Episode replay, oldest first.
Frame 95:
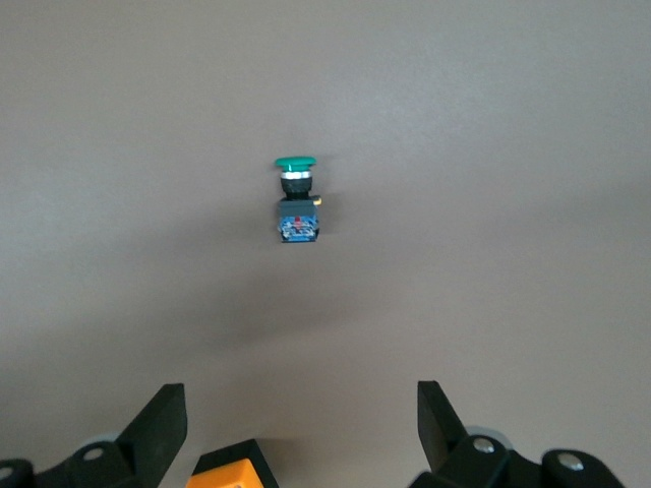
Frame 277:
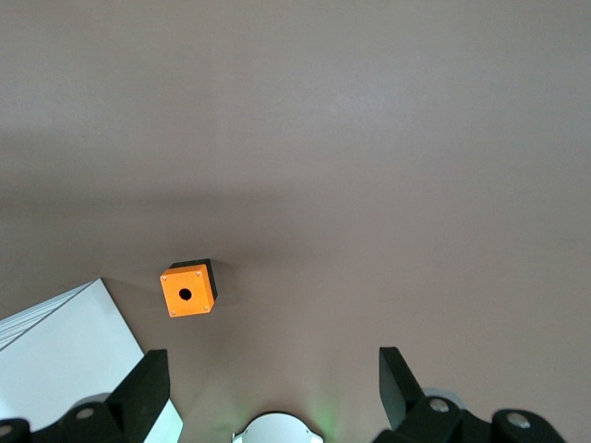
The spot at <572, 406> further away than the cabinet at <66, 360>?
Yes.
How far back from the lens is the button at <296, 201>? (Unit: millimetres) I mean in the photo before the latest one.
363
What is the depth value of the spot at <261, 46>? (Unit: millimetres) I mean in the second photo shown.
573
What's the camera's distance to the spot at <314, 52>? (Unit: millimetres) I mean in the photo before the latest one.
358
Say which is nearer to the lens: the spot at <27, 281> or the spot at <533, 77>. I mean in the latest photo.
spot at <533, 77>
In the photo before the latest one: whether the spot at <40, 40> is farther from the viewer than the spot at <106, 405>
No.
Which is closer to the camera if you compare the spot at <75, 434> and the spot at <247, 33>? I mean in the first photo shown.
spot at <247, 33>
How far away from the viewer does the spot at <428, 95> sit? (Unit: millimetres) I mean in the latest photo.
589
